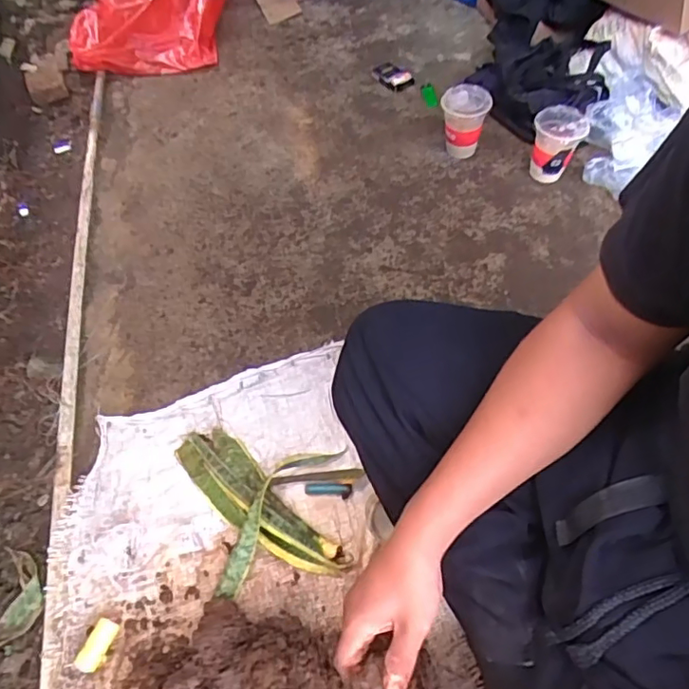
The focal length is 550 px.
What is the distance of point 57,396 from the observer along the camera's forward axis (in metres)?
0.85

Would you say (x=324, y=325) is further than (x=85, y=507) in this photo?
Yes

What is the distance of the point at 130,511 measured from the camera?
0.74 m

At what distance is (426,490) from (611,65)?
3.570ft

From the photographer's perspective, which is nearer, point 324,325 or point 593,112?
point 324,325

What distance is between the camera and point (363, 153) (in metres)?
1.17

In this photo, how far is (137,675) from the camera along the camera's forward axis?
62.9 centimetres

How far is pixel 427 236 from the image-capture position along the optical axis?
1004 millimetres

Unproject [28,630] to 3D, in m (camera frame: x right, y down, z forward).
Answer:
(-0.381, 0.345, 0.669)

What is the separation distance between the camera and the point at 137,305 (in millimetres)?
956

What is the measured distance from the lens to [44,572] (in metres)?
0.70

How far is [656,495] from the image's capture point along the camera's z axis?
17.24 inches

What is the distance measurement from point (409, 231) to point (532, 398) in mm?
634

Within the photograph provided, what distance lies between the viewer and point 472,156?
1135mm

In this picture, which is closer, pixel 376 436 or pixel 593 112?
pixel 376 436

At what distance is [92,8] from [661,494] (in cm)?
158.2

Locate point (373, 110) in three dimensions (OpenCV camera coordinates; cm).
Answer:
(6.6, -53.5, 126.7)

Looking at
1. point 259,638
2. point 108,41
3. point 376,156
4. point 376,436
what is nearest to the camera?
point 376,436

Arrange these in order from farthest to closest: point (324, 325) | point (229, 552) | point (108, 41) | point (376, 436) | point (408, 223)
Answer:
point (108, 41), point (408, 223), point (324, 325), point (229, 552), point (376, 436)

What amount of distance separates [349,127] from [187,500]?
880 millimetres

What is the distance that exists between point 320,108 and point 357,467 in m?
0.87

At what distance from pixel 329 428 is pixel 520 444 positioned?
0.38 metres

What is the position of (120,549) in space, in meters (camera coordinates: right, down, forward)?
(-0.277, 0.252, 0.683)
